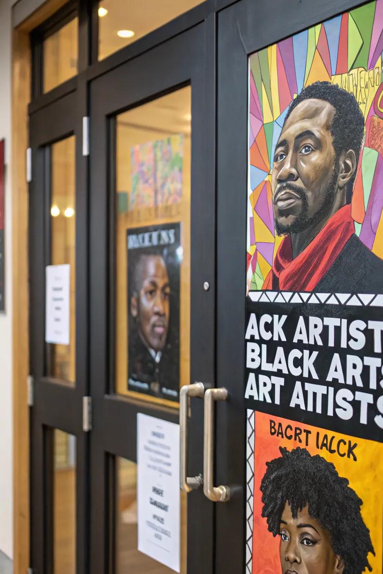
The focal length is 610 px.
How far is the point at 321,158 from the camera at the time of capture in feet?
4.55

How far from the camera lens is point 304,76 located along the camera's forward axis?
1.42m

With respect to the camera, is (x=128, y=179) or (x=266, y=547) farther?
(x=128, y=179)

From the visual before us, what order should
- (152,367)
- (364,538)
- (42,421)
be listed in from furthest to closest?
1. (42,421)
2. (152,367)
3. (364,538)

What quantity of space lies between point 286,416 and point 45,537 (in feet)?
5.34

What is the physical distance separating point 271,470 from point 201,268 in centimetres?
58

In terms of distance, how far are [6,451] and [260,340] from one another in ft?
5.67

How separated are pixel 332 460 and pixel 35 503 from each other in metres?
1.77

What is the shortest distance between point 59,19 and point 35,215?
81 centimetres

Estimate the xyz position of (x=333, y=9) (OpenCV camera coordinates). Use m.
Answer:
(0.31, -0.60, 1.35)

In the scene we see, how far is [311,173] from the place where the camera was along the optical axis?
1411mm

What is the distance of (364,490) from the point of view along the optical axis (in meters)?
1.25

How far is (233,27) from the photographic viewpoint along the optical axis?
5.33ft

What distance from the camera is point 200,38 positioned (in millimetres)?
1749

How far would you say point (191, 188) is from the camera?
70.1 inches

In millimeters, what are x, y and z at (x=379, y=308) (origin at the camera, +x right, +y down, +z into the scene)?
(379, 43, 1236)

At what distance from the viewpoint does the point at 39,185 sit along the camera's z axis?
268 cm

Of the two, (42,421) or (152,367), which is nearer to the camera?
(152,367)

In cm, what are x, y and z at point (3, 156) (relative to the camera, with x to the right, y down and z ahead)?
(-86, -59, 281)

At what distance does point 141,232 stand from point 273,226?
68 centimetres

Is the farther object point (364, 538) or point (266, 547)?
point (266, 547)

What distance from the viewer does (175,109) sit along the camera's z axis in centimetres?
190

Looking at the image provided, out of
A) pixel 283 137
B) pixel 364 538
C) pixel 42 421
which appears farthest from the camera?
pixel 42 421
